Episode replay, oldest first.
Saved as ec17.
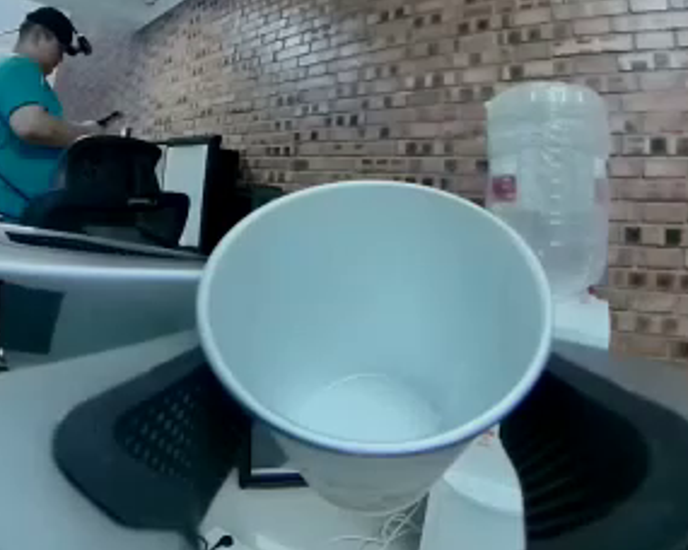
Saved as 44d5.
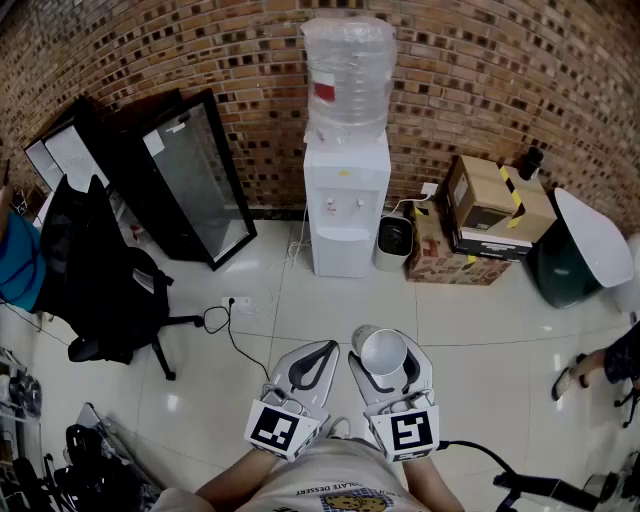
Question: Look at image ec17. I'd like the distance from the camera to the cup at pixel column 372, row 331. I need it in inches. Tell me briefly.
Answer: Estimated at 4.5 inches.

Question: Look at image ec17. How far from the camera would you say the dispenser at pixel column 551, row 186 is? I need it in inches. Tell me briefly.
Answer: Estimated at 23.0 inches.

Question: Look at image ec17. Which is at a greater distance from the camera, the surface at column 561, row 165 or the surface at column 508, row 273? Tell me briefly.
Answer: That's the surface at column 561, row 165.

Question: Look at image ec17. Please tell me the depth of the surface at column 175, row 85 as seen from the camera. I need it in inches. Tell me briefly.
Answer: About 83.7 inches.

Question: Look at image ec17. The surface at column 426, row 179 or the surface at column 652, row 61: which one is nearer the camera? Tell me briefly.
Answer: The surface at column 652, row 61 is closest.

